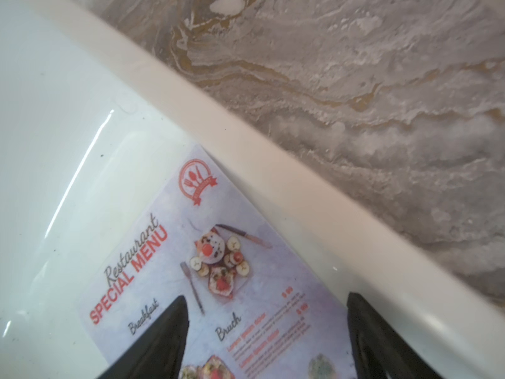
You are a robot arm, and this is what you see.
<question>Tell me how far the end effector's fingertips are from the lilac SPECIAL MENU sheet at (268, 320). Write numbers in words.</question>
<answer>sixteen millimetres</answer>
